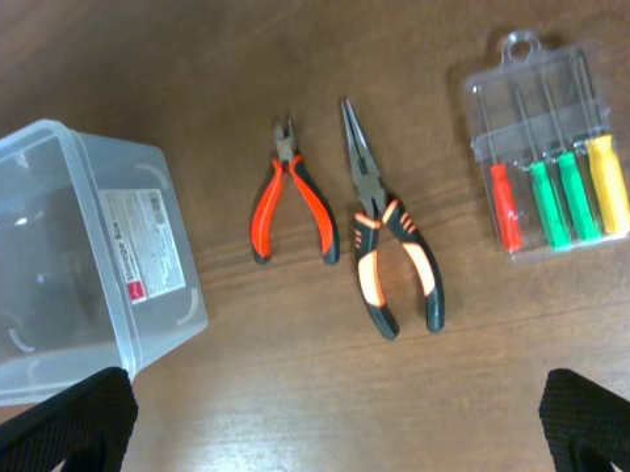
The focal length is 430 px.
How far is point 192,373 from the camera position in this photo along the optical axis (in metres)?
0.391

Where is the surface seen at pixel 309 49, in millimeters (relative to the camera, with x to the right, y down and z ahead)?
(-4, -135, 306)

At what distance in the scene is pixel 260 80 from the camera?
12.81 inches

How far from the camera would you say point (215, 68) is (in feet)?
1.117

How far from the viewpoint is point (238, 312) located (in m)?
0.362

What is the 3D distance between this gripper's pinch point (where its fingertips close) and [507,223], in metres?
0.202

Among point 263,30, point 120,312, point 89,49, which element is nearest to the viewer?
point 120,312

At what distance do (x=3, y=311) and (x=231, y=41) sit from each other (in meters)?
0.397

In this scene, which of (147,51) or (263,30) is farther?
(147,51)

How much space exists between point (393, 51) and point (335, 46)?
0.139ft

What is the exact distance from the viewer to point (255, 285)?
1.152ft

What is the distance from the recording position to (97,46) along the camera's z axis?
1.270ft

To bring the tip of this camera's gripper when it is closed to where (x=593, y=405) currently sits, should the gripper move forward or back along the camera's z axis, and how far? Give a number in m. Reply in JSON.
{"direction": "back", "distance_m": 0.020}

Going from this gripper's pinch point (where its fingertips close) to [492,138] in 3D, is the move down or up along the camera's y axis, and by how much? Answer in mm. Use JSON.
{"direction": "up", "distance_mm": 93}

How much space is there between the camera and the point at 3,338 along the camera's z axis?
1.606ft

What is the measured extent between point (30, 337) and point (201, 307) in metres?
0.246

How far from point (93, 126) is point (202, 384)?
257mm

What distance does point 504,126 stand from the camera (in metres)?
0.257

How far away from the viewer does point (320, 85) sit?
30.6 centimetres

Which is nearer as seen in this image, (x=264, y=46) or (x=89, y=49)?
(x=264, y=46)

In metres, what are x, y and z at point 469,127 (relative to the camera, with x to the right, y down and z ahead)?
(0.099, -0.070, 0.268)

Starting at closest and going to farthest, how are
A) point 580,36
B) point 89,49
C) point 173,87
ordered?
point 580,36 → point 173,87 → point 89,49

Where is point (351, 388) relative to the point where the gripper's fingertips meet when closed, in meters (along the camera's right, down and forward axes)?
(0.024, 0.083, 0.233)

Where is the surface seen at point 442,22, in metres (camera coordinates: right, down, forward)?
(0.082, -0.137, 0.267)

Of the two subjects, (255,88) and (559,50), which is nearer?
(559,50)

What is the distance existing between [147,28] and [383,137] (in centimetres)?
22.7
